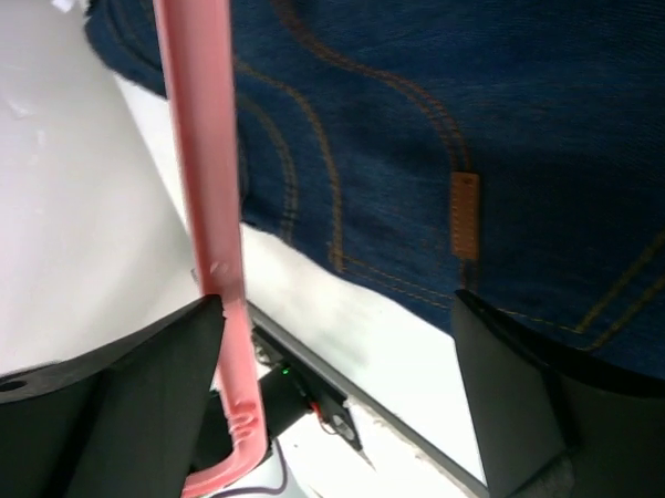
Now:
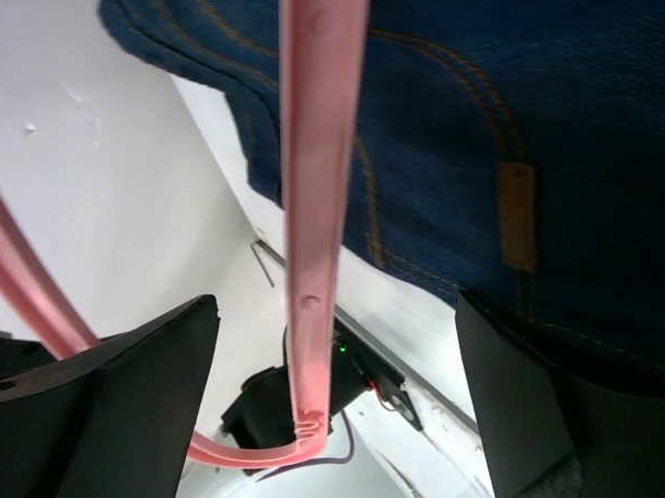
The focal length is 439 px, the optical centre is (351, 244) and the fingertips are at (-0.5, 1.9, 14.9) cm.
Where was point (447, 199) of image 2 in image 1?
[407, 205]
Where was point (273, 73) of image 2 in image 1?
[258, 95]
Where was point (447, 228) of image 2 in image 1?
[405, 230]
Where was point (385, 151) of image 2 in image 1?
[353, 167]
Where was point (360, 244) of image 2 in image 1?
[321, 253]
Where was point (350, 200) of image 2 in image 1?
[315, 214]
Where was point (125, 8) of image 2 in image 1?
[120, 28]
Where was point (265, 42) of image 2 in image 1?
[261, 68]
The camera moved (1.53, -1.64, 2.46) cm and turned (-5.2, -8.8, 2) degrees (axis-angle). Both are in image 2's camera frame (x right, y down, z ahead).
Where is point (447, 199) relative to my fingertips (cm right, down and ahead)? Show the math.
Match in image 1: (407, 205)
Lens distortion: small
Corrected for the turn = (407, 205) rotated by (5.2, 8.8, -2) degrees = (476, 159)
Parallax in y = 159 − 199 = -40 px
Pixels from centre = 159 − 244 = -85 px
Depth = (focal length × move down − pixels from centre × move ahead) / parallax = (439 × (-1.64) − (-85) × 2.46) / (-40) = (-719.96 − (-209.1)) / (-40) = -510.86 / (-40) = 12.8 cm
Right of the camera = (x − centre x) × depth / focal length = (447 − 351) × 12.8 / 439 = 2.8 cm
Down from the camera = (y − centre y) × depth / focal length = (199 − 244) × 12.8 / 439 = -1.3 cm
From the fingertips = (right, down, depth) − fingertips = (2.8, -1.3, 12.8) − (-0.5, 1.9, 14.9) = (3.3, -3.2, -2.1) cm
If I closed now, would that point be between the fingertips? no
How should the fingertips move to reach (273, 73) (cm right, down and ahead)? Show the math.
Match in image 1: (258, 95)
Lens distortion: small
Corrected for the turn = (258, 95) rotated by (5.2, 8.8, -2) degrees = (319, 55)
Parallax in x = 319 − 273 = 46 px
Pixels from centre = 319 − 351 = -32 px
Depth = (focal length × move right − pixels from centre × move ahead) / parallax = (439 × 1.53 − (-32) × 2.46) / 46 = (671.67 − (-78.72)) / 46 = 750.39 / 46 = 16.3 cm
Right of the camera = (x − centre x) × depth / focal length = (273 − 351) × 16.3 / 439 = -2.9 cm
Down from the camera = (y − centre y) × depth / focal length = (73 − 244) × 16.3 / 439 = -6.3 cm
From the fingertips = (right, down, depth) − fingertips = (-2.9, -6.3, 16.3) − (-0.5, 1.9, 14.9) = (-2.4, -8.2, 1.4) cm
If I closed now, would that point be between the fingertips? no
